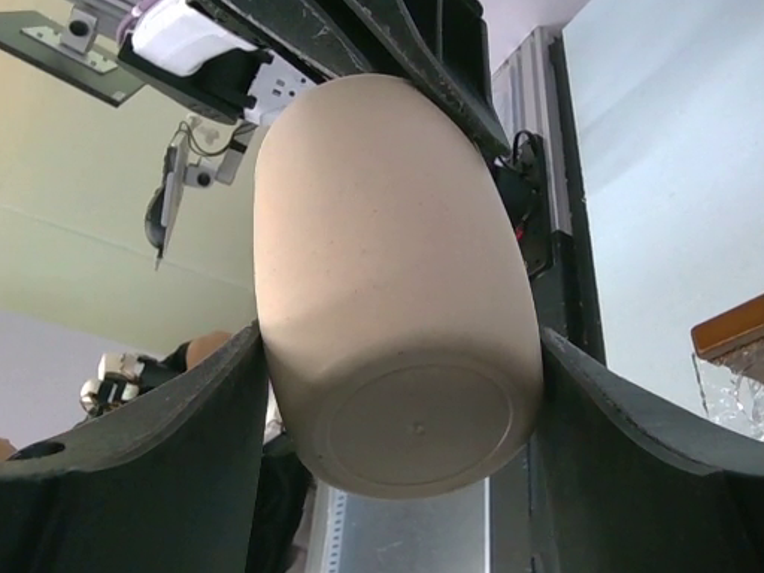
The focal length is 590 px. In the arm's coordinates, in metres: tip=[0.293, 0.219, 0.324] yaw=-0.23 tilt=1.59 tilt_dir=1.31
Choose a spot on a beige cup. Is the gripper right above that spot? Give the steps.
Beige cup: at (397, 314)
Spot straight below the gripper: (404, 331)
Offset right in the picture ≈ 0.030 m
Offset up in the picture ≈ -0.022 m, ignoring height (the point only appears above the landing spot because of the viewpoint)
Picture right, in the arm's axes = (cos(yaw), sin(yaw)) = (cos(-0.23), sin(-0.23)) = (0.974, -0.228)
Picture up, in the arm's axes = (-sin(yaw), cos(yaw)) = (0.228, 0.974)
Move = offset right × picture right + offset up × picture up = 0.030 × (0.974, -0.228) + (-0.022) × (0.228, 0.974) = (0.024, -0.028) m
New position = tip + move = (0.293, 0.219) + (0.024, -0.028) = (0.317, 0.191) m
Distance to move = √(0.024² + (-0.028)²) = 0.037 m
Lined up (within 0.02 m)? 0.037 ≥ 0.02, so no
